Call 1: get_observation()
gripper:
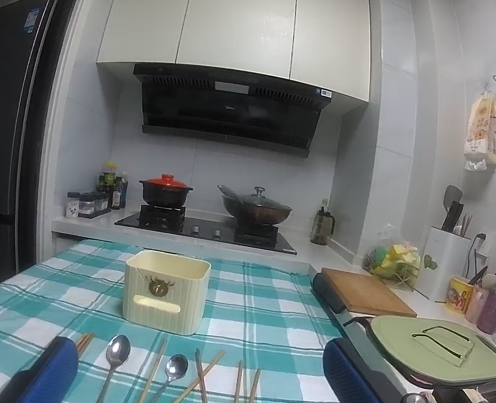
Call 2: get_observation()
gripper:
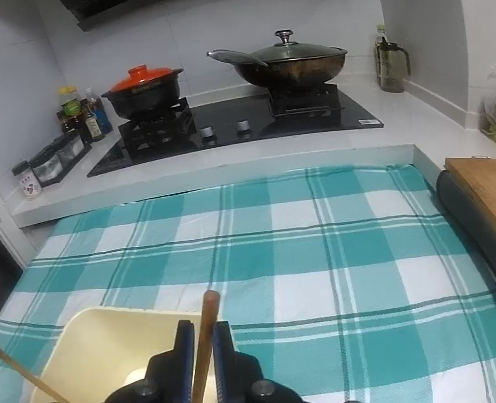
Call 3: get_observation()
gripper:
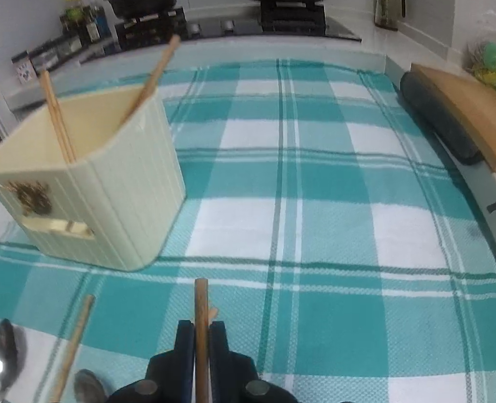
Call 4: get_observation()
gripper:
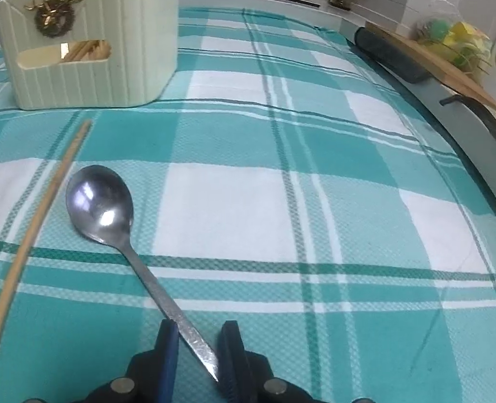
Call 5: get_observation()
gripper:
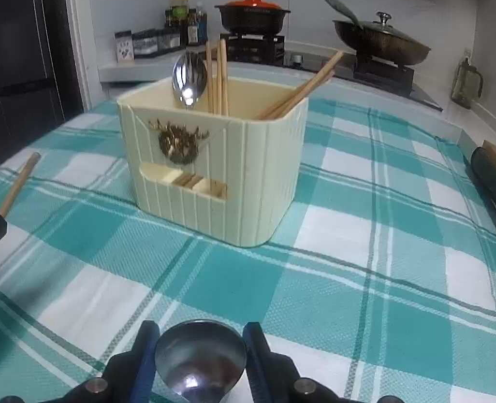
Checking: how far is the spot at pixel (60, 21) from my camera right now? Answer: 24.8 inches, roughly.
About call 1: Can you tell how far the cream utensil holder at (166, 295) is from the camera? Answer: It's roughly 20.2 inches from the lens.
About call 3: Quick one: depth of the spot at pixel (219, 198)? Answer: I'd say 12.1 inches.
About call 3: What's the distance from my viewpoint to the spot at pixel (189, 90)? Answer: It's 21.0 inches away.
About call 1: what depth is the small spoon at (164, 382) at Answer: Estimated at 14.6 inches.
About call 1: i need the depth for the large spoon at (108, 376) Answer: It's about 13.6 inches away.
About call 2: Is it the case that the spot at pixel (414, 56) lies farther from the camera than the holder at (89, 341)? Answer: Yes
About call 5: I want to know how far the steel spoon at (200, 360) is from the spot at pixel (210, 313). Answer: 4.4 inches
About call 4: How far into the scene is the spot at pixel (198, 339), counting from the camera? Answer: Estimated at 4.4 inches.
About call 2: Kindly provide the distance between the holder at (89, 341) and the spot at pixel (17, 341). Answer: approx 10.7 inches
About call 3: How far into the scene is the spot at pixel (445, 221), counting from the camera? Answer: It's roughly 10.8 inches from the lens.
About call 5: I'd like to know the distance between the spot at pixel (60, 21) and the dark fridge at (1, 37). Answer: approx 15.6 inches
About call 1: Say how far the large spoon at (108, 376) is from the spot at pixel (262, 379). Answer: approx 9.9 inches
